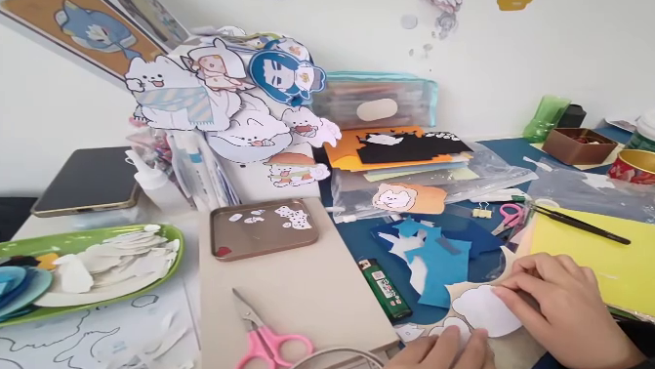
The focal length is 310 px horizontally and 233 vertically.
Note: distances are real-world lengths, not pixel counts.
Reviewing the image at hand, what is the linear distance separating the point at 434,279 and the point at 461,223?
125 mm

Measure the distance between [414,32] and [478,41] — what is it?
0.368 ft

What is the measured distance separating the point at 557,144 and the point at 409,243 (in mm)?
471

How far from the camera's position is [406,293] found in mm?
273

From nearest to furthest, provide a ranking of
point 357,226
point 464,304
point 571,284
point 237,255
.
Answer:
1. point 571,284
2. point 464,304
3. point 237,255
4. point 357,226

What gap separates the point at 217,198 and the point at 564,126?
27.88 inches

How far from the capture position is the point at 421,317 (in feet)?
0.833

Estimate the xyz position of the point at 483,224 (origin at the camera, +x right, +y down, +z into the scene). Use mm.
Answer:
(201, 68, 364)

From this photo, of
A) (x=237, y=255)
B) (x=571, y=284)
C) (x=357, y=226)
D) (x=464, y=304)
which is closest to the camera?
(x=571, y=284)

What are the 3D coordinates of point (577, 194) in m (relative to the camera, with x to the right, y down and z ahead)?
(0.378, 0.018, 0.396)

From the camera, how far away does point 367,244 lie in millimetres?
342

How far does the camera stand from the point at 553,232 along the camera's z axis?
0.286m

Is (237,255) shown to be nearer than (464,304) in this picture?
No

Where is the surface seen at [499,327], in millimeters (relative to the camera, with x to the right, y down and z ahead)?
(146, 167, 230)

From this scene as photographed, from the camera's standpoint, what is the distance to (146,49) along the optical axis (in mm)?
343

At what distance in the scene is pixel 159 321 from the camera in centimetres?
29.2

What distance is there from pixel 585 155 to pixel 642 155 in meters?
0.092

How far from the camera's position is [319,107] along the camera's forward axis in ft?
1.561

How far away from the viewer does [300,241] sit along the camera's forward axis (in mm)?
345

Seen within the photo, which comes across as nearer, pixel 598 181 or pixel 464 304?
pixel 464 304

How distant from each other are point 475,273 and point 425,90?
0.378m

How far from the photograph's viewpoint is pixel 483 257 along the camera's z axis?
31.1cm

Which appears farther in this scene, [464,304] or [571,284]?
[464,304]
